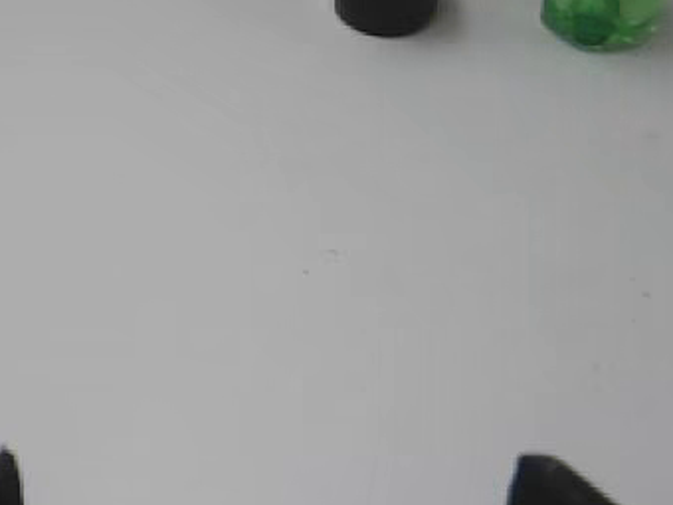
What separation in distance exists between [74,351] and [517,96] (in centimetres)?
27.0

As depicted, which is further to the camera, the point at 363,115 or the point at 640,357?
the point at 363,115

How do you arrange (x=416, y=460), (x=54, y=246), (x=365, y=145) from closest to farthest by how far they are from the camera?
1. (x=416, y=460)
2. (x=54, y=246)
3. (x=365, y=145)

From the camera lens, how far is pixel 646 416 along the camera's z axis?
402mm

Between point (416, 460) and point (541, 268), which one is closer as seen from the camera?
point (416, 460)

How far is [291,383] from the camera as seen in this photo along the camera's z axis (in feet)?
1.286

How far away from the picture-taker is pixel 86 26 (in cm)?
52.4

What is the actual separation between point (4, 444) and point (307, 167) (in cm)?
19.5

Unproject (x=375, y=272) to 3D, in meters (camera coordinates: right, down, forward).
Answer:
(0.017, 0.009, 0.434)

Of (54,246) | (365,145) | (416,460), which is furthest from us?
(365,145)

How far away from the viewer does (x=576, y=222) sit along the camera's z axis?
466mm

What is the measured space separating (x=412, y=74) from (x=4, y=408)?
0.912 feet

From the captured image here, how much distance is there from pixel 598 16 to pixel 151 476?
34.2 cm

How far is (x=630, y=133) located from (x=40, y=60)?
0.305 meters

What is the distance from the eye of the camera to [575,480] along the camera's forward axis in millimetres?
114

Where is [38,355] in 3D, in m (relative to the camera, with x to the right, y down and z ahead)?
(-0.121, 0.042, 0.386)

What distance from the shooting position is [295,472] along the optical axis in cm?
36.7

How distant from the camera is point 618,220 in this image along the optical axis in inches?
18.51

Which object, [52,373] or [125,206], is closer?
[52,373]

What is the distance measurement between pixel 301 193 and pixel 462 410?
0.431ft

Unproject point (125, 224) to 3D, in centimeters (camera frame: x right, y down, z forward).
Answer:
(-9.6, -1.3, 43.6)

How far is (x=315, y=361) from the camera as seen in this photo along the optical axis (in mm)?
400

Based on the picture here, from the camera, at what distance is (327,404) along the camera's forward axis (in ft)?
1.271
